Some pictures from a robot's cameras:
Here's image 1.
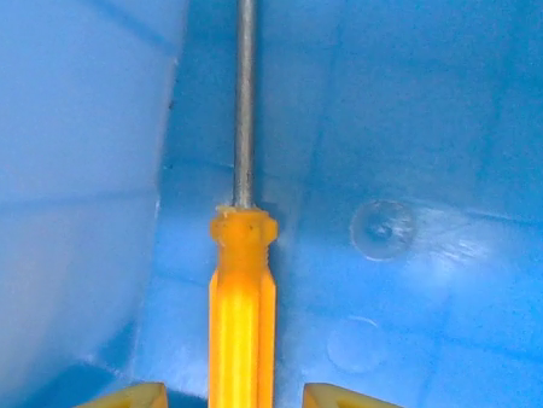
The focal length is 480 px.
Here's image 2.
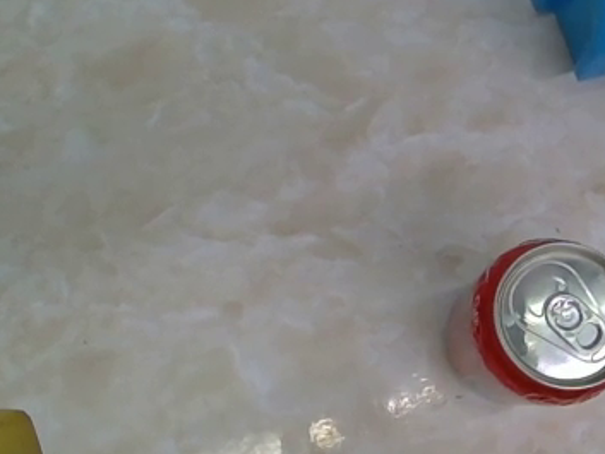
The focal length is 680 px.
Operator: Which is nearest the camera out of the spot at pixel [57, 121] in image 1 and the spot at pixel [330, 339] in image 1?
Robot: the spot at pixel [57, 121] in image 1
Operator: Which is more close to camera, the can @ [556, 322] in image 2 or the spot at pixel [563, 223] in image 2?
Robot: the can @ [556, 322] in image 2
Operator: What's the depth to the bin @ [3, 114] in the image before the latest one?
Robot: 69 mm
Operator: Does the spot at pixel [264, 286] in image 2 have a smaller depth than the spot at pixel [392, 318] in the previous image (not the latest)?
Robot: no
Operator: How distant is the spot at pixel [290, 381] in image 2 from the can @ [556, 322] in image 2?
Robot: 160 mm
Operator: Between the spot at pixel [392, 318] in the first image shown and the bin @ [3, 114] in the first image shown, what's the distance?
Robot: 106 mm
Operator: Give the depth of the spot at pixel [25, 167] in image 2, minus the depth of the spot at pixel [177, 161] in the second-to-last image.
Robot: 271 mm
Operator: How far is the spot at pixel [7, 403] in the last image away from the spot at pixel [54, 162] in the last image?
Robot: 135 mm
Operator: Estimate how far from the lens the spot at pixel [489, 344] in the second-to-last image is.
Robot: 128 mm
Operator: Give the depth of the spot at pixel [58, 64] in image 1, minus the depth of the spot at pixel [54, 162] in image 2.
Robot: -324 mm
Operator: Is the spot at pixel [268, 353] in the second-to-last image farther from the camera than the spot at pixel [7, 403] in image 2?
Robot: no
